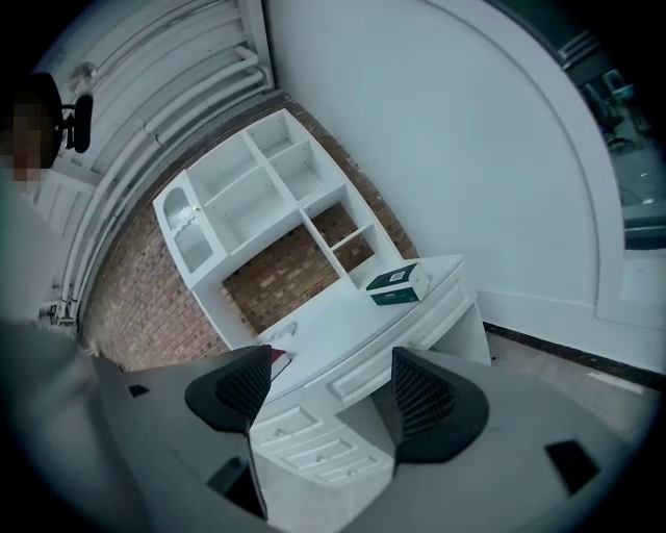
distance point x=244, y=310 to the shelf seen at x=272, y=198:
75.5 cm
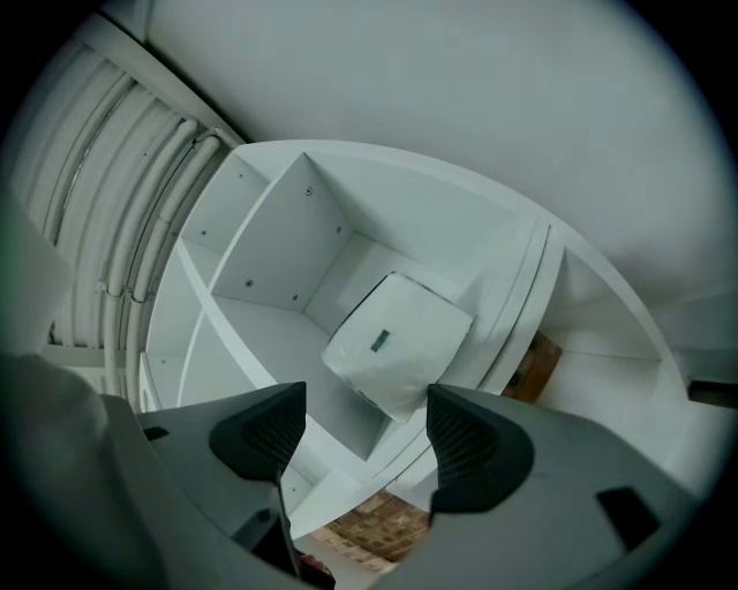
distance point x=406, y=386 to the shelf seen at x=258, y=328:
21.3 cm
